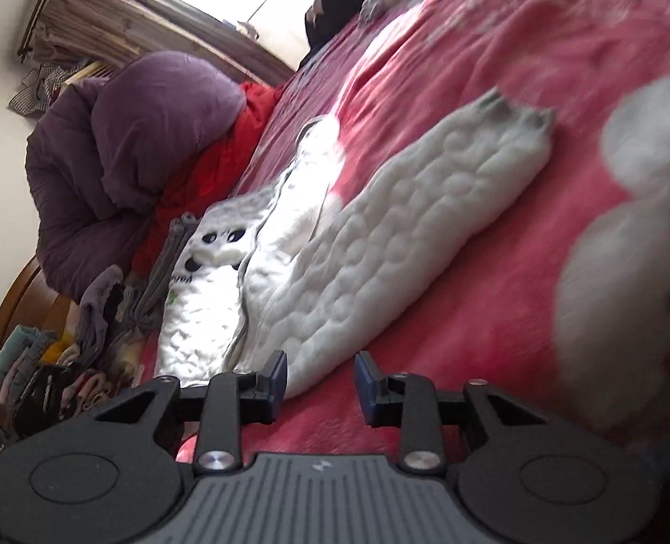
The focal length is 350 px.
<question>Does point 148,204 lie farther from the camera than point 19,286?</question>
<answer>Nope</answer>
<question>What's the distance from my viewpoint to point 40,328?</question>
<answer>108.9 centimetres</answer>
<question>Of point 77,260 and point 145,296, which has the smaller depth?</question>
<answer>Point 145,296</answer>
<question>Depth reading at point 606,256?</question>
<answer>10.7 centimetres</answer>
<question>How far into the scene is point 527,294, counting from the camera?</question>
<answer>13.6 centimetres</answer>
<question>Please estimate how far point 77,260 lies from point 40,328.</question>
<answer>65.1 centimetres</answer>
